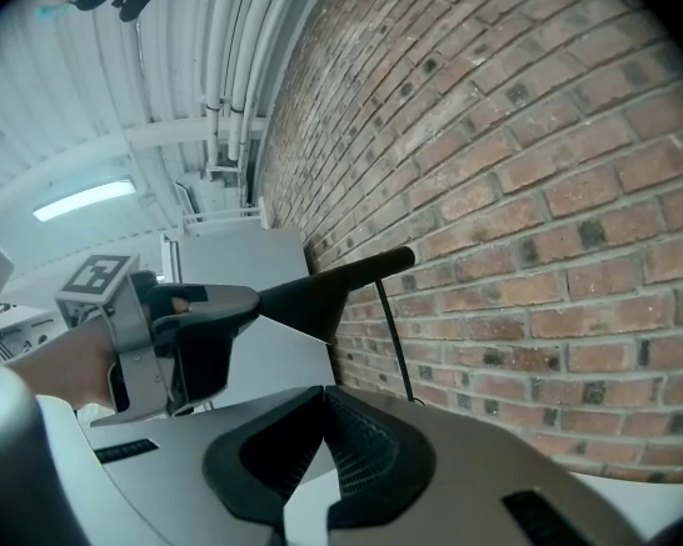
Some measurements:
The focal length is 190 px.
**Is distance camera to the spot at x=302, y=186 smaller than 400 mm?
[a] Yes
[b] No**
[b] No

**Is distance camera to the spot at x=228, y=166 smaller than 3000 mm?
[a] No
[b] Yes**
[b] Yes

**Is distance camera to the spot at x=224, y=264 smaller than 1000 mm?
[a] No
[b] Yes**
[b] Yes

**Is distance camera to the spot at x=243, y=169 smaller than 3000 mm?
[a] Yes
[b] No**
[a] Yes

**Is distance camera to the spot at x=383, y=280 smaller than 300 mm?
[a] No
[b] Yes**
[a] No

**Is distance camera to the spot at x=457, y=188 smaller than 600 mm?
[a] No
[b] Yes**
[b] Yes

